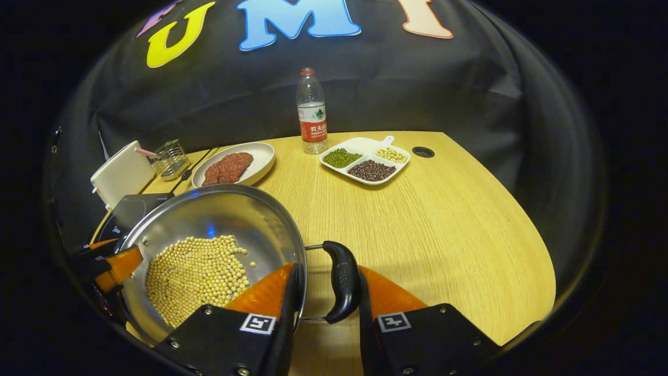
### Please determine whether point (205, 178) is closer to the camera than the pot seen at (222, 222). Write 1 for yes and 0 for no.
0

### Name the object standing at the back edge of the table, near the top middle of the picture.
It is a clear plastic bottle with a red cap and a red and white label.

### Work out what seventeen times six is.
Seventeen times six is 102.

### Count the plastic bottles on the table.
There is one plastic bottle.

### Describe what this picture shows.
A gripper is near a metal pot of pale yellow beans on a wooden table, with a plate of reddish-brown food, a plastic bottle and a white divided dish of beans behind it, in front of a black backdrop with colourful letters.

